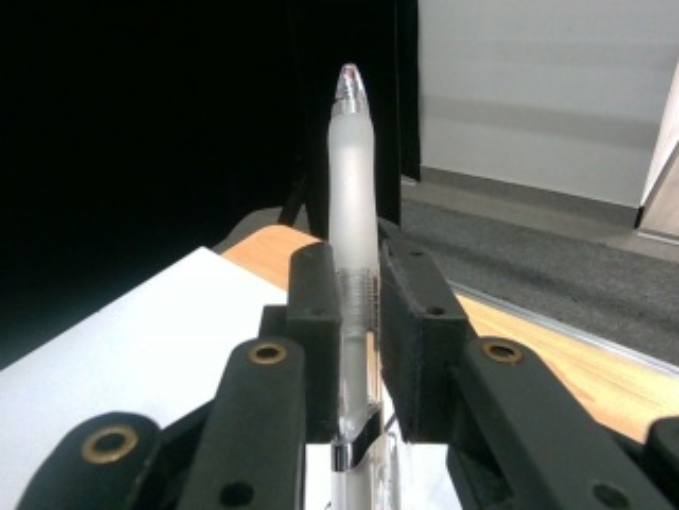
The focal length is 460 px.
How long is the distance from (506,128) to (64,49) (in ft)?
4.235

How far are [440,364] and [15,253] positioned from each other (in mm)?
878

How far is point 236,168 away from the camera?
1160 mm

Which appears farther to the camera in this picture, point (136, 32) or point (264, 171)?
point (264, 171)

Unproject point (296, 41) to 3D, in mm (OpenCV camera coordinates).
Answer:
(-110, -535, 1149)

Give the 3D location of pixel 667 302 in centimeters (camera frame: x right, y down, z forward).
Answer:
(83.1, 12.2, 120.9)

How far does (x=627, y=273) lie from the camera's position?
1317mm

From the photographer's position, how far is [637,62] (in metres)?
1.229

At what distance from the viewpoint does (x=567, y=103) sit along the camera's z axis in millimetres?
1384

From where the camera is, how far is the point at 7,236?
0.729 m

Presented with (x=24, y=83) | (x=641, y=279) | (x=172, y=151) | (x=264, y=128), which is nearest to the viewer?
(x=24, y=83)

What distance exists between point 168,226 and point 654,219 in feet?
4.724

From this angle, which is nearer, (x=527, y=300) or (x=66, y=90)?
(x=66, y=90)

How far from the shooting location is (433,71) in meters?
1.589

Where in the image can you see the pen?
[351,213]

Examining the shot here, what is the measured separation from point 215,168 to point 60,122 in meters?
0.384

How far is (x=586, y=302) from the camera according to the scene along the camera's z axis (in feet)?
4.083

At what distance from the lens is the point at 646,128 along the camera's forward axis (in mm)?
1301
